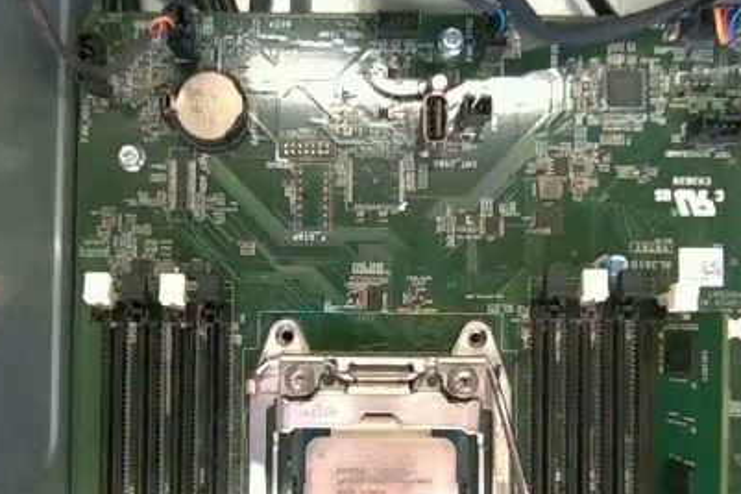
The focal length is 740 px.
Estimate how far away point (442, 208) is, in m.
0.216
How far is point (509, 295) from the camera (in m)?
0.215
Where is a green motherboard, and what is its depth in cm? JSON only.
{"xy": [322, 197], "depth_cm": 21.6}
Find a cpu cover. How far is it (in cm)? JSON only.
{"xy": [263, 493], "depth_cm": 21.1}
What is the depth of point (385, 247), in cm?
21.5
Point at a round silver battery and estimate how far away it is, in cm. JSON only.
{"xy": [206, 102], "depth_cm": 21.1}
